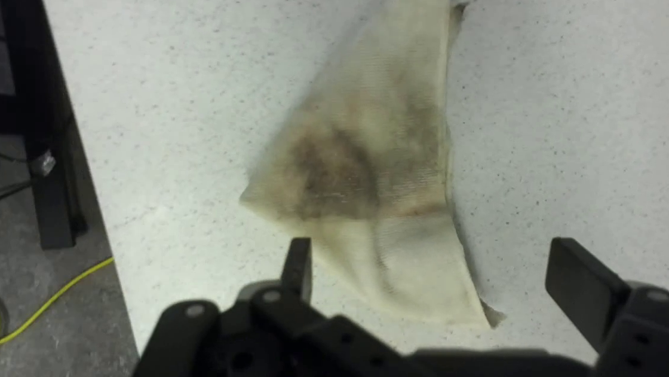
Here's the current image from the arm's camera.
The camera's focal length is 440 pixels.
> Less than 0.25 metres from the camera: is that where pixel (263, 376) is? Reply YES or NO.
YES
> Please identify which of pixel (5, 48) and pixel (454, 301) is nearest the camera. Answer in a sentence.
Of pixel (5, 48) and pixel (454, 301), the camera is closer to pixel (454, 301).
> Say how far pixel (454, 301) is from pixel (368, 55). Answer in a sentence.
The estimated distance from pixel (368, 55) to pixel (454, 301) is 0.197 metres.
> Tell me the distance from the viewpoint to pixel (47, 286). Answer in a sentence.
The camera depth at pixel (47, 286) is 1.140 metres.
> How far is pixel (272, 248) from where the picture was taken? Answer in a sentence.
By my estimate, pixel (272, 248) is 0.313 metres from the camera.
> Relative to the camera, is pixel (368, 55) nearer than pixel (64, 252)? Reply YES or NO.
YES
